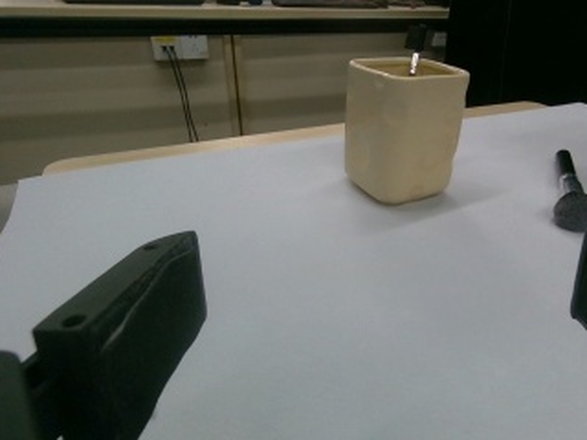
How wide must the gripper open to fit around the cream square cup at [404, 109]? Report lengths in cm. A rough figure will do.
10

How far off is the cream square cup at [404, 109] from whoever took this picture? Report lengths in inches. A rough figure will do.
12

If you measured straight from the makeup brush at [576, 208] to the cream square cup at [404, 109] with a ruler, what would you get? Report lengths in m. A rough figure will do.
0.16

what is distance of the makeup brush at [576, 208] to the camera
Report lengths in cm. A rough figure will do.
32

